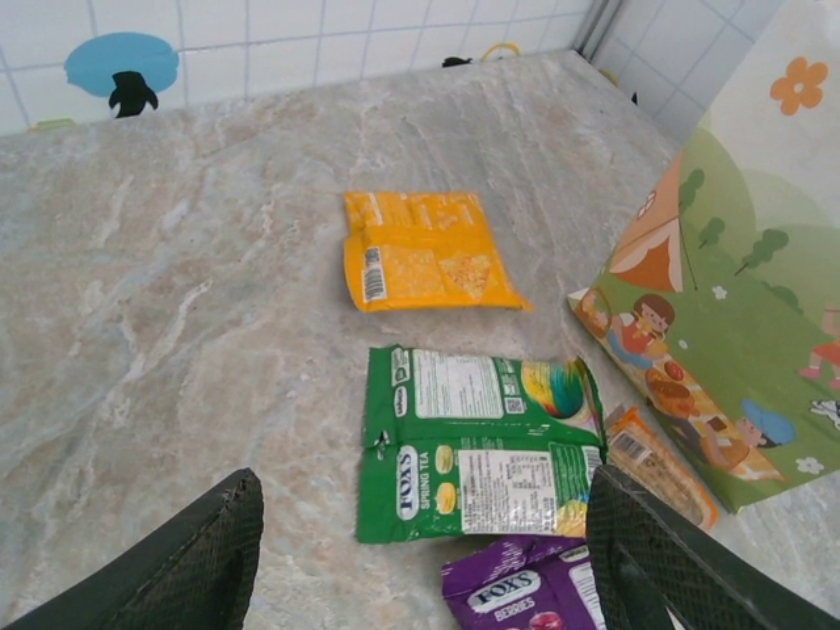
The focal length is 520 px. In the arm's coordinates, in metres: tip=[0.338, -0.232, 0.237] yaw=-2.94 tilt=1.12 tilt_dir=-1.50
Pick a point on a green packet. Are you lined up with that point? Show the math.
Green packet: pixel (448, 486)
Spot straight below the gripper: (314, 620)
Offset right in the picture ~ 0.069 m
Offset up in the picture ~ 0.070 m
Picture right, in the arm's axes = (cos(yaw), sin(yaw)) = (cos(-2.94), sin(-2.94)) = (-0.980, -0.200)
Picture up, in the arm's axes = (-sin(yaw), cos(yaw)) = (0.200, -0.980)
Move = offset right * picture right + offset up * picture up = 0.069 * (-0.980, -0.200) + 0.070 * (0.200, -0.980) = (-0.054, -0.082) m
New position = tip + move = (0.338, -0.232) + (-0.054, -0.082) = (0.284, -0.314) m
Length of the move = sqrt((-0.054)**2 + (-0.082)**2) = 0.098 m
Lined up (within 0.02 m)? 0.098 >= 0.02, so no
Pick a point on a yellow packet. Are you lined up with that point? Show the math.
Yellow packet: pixel (418, 248)
Spot straight below the gripper: (314, 620)
Offset right in the picture ~ 0.051 m
Offset up in the picture ~ 0.257 m
Picture right, in the arm's axes = (cos(yaw), sin(yaw)) = (cos(-2.94), sin(-2.94)) = (-0.980, -0.200)
Picture up, in the arm's axes = (-sin(yaw), cos(yaw)) = (0.200, -0.980)
Move = offset right * picture right + offset up * picture up = 0.051 * (-0.980, -0.200) + 0.257 * (0.200, -0.980) = (0.001, -0.262) m
New position = tip + move = (0.338, -0.232) + (0.001, -0.262) = (0.339, -0.494) m
Length of the move = sqrt(0.001**2 + (-0.262)**2) = 0.262 m
Lined up (within 0.02 m)? 0.262 >= 0.02, so no
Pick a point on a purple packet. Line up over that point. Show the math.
Purple packet: pixel (526, 583)
Spot straight below the gripper: (314, 620)
Offset right in the picture ~ 0.116 m
Offset up in the picture ~ 0.019 m
Picture right, in the arm's axes = (cos(yaw), sin(yaw)) = (cos(-2.94), sin(-2.94)) = (-0.980, -0.200)
Picture up, in the arm's axes = (-sin(yaw), cos(yaw)) = (0.200, -0.980)
Move = offset right * picture right + offset up * picture up = 0.116 * (-0.980, -0.200) + 0.019 * (0.200, -0.980) = (-0.110, -0.042) m
New position = tip + move = (0.338, -0.232) + (-0.110, -0.042) = (0.228, -0.274) m
Length of the move = sqrt((-0.110)**2 + (-0.042)**2) = 0.118 m
Already lined up (within 0.02 m)? 0.118 >= 0.02, so no
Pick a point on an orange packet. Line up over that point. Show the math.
Orange packet: pixel (637, 452)
Spot straight below the gripper: (314, 620)
Offset right in the picture ~ 0.215 m
Offset up in the picture ~ 0.107 m
Picture right, in the arm's axes = (cos(yaw), sin(yaw)) = (cos(-2.94), sin(-2.94)) = (-0.980, -0.200)
Picture up, in the arm's axes = (-sin(yaw), cos(yaw)) = (0.200, -0.980)
Move = offset right * picture right + offset up * picture up = 0.215 * (-0.980, -0.200) + 0.107 * (0.200, -0.980) = (-0.189, -0.148) m
New position = tip + move = (0.338, -0.232) + (-0.189, -0.148) = (0.149, -0.380) m
Length of the move = sqrt((-0.189)**2 + (-0.148)**2) = 0.240 m
Already lined up (within 0.02 m)? 0.240 >= 0.02, so no
